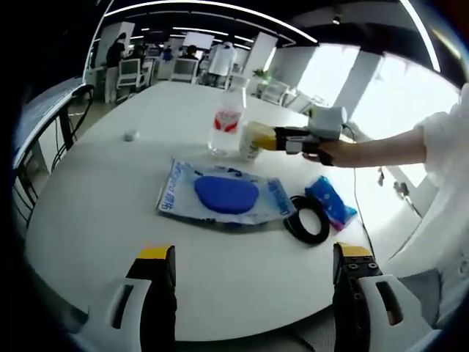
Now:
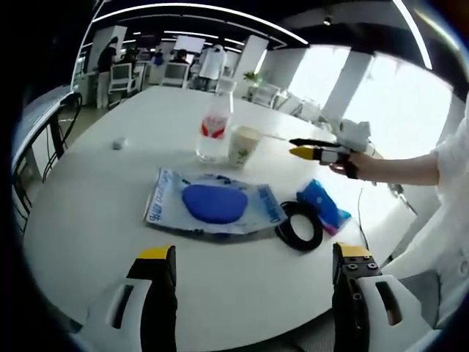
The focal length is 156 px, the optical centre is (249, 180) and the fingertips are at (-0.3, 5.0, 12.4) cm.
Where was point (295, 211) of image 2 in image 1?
[303, 206]
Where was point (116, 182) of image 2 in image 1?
[127, 173]
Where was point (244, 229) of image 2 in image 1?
[255, 219]
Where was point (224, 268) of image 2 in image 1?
[234, 257]
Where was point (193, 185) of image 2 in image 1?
[205, 177]
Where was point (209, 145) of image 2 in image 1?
[222, 139]
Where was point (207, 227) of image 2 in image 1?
[218, 217]
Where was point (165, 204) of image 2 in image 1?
[178, 193]
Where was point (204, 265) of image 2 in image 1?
[215, 254]
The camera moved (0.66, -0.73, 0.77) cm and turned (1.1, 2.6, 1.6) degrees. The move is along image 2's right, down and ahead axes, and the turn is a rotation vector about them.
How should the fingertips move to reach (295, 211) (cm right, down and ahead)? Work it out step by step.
Same point in image 1: (303, 206)
Lens distortion: small
With the camera's turn undone = (303, 206) rotated by (-1.1, -2.6, -1.6) degrees = (296, 207)
Disparity in y = 207 − 211 = -4 px, too small to triangulate
Depth by eye ≈ 29.8 cm
Right of the camera ≈ 9.3 cm
Down from the camera ≈ 6.2 cm
Offset = (right, down, depth) − fingertips = (9.3, 6.2, 29.8) − (-0.3, 5.0, 12.4) = (9.6, 1.2, 17.4) cm
Between the fingers? no
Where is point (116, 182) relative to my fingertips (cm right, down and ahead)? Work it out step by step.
Same point in image 1: (127, 173)
Lens distortion: too large to triangulate
Depth by eye ≈ 19.7 cm
Right of the camera ≈ -23.2 cm
Down from the camera ≈ 0.4 cm
Offset = (right, down, depth) − fingertips = (-23.2, 0.4, 19.7) − (-0.3, 5.0, 12.4) = (-22.9, -4.6, 7.3) cm
Between the fingers? no
